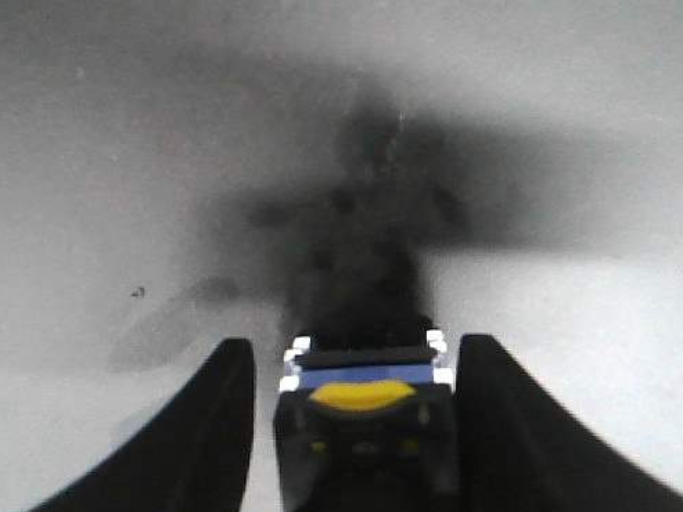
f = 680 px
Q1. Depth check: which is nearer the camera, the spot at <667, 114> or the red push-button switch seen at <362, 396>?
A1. The red push-button switch seen at <362, 396>.

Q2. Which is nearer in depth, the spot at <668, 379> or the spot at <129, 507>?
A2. The spot at <129, 507>.

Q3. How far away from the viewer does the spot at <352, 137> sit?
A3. 136 mm.

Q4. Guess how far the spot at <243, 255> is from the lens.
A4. 142 mm.

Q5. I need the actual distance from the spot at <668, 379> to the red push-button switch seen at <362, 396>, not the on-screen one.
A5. 83 mm.

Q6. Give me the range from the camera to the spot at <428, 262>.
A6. 143 mm.

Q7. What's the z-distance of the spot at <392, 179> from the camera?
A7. 138 mm.

